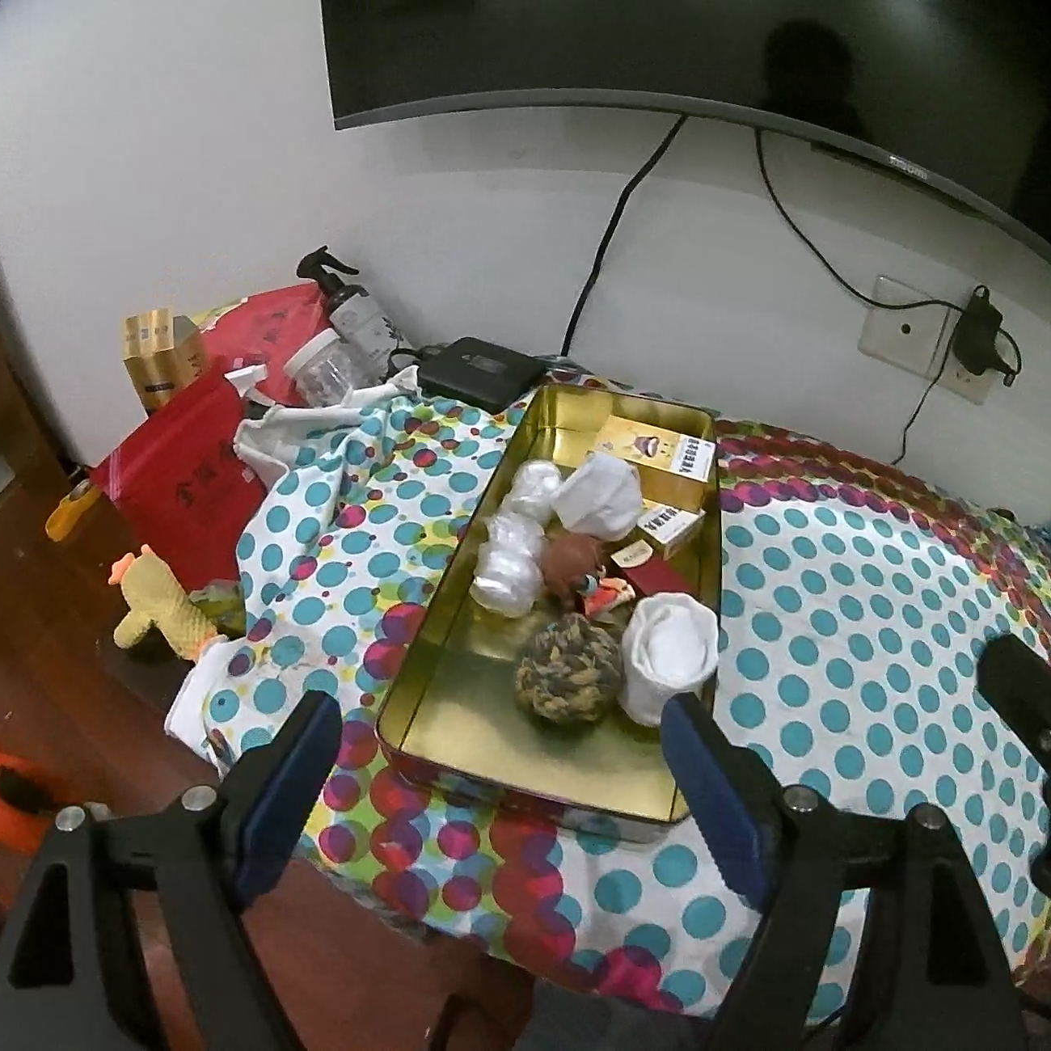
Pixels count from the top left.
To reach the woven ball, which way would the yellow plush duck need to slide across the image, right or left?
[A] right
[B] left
[A] right
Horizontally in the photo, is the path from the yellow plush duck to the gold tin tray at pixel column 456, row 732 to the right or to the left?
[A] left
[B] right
[B] right
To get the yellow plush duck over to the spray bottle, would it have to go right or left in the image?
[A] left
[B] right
[B] right
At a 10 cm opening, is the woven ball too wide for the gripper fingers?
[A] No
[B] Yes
[A] No
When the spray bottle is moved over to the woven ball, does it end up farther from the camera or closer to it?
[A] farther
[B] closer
[B] closer
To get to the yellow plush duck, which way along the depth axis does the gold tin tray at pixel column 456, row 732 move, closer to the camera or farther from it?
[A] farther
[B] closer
[A] farther
